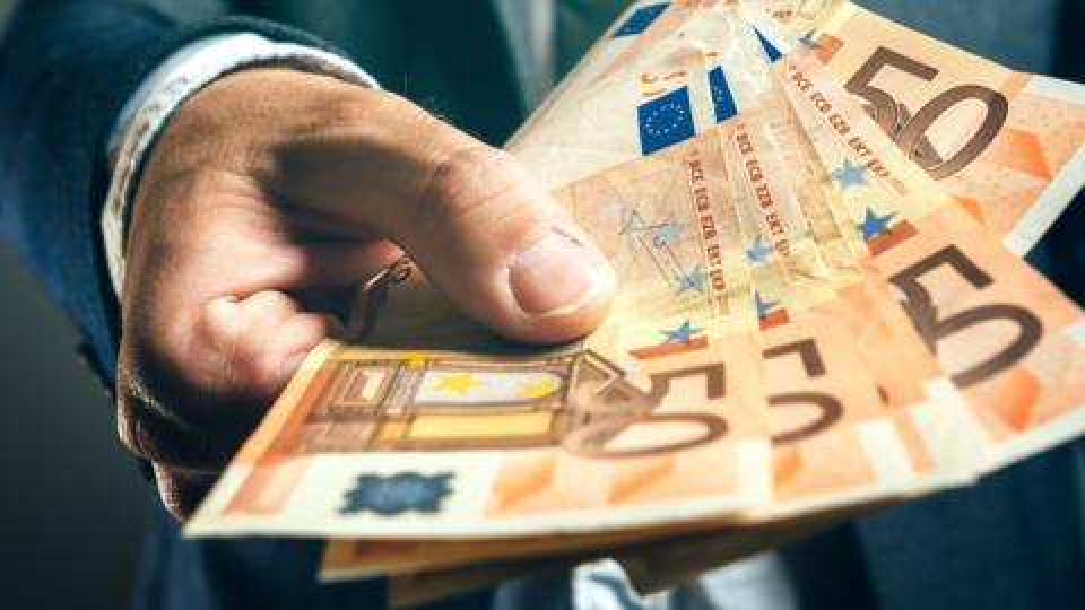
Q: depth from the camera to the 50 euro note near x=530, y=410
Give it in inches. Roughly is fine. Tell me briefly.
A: Depth: 13 inches.
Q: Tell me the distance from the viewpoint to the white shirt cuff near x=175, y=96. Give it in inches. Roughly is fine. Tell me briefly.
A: Somewhere near 16 inches.
